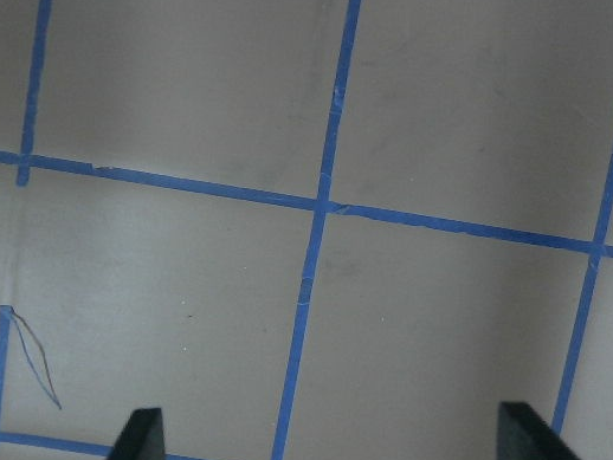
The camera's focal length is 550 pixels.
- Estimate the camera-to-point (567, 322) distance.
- 48.2 centimetres
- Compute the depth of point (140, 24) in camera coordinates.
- 43.3 centimetres
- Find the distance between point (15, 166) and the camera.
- 44.1 centimetres
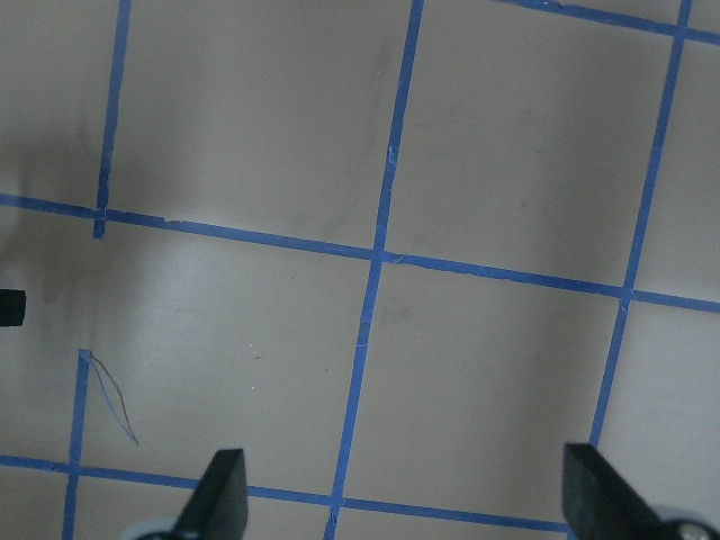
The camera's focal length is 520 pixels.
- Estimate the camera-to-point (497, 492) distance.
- 50.8 centimetres
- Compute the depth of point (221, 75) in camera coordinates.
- 44.9 centimetres
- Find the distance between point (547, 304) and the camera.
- 48.7 centimetres
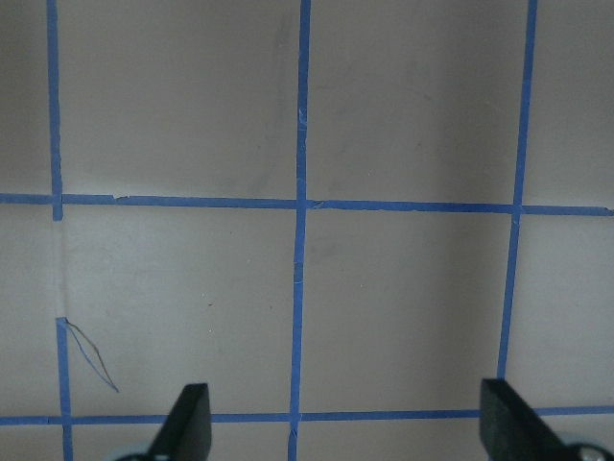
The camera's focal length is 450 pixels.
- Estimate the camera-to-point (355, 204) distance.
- 47.4 centimetres
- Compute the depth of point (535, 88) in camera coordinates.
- 47.4 centimetres
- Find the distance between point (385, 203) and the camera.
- 47.7 centimetres
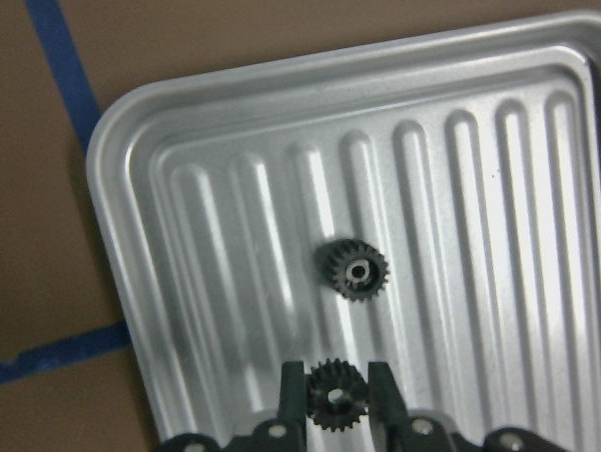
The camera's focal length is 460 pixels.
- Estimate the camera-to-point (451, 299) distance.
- 18.3 centimetres
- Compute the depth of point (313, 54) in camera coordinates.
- 15.4 centimetres
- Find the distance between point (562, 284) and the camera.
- 18.9 centimetres
